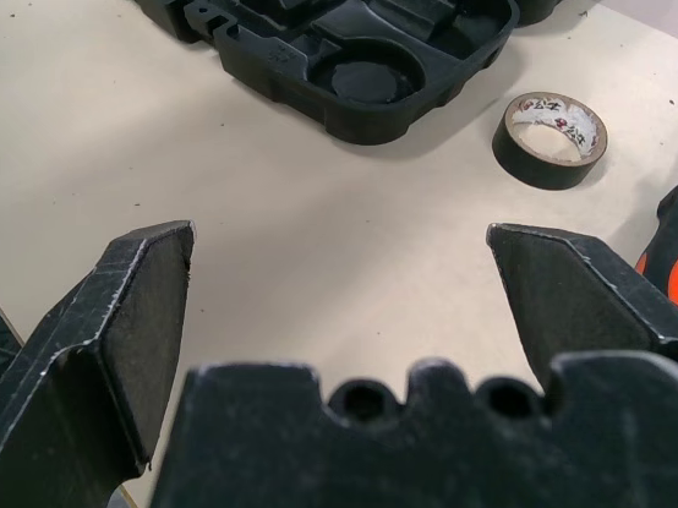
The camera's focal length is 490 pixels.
Input: is the screwdriver @ column 674, row 261 left or right of the small black tape roll @ column 557, row 112 in this picture?
Output: right
Input: In the photo, is the small black tape roll @ column 557, row 112 further right or further left than the black tool case @ column 361, row 29?
Output: right
Input: Would a finger opening of 10 cm be too small for the small black tape roll @ column 557, row 112?
Output: no
Input: Starting at the black tool case @ column 361, row 29 in the picture, would you move down or up to reach the screwdriver @ column 674, row 261?
Output: down
Input: To reach the small black tape roll @ column 557, row 112 in this image, which way should the black tool case @ column 361, row 29 go vertically?
Output: down
